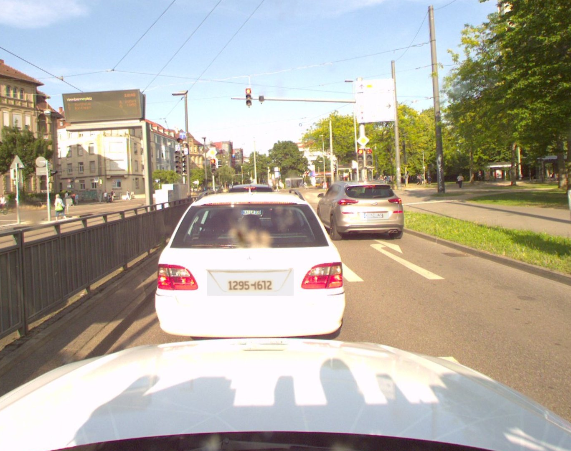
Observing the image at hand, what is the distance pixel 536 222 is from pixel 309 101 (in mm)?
10705

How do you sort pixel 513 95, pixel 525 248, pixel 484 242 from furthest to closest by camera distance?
pixel 513 95 > pixel 484 242 > pixel 525 248

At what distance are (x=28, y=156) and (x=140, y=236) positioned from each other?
1558 inches

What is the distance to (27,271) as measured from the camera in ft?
11.9

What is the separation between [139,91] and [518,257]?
8.02m

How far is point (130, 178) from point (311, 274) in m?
76.9

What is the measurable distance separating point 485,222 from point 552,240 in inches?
137

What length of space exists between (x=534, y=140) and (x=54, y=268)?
731 inches

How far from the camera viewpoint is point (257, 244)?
11.4 ft

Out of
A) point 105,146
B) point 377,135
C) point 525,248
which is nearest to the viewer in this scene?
point 525,248

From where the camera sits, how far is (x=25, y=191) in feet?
131

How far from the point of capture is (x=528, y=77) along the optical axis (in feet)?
49.5

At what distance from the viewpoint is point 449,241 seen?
10.2 metres

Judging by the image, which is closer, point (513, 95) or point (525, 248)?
point (525, 248)

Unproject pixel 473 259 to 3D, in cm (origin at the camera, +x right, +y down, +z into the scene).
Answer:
(363, 63, 843)

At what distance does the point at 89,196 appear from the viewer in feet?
239

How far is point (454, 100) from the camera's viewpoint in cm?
2528

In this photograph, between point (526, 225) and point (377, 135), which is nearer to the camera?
point (526, 225)

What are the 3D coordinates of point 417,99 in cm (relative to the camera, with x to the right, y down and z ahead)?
(961, -926, 3011)

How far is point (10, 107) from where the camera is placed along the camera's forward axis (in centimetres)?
4488

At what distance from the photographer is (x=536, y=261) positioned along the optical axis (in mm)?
7413

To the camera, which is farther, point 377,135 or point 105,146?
point 105,146

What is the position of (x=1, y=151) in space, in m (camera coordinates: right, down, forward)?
(-28.17, -7.20, 37.17)
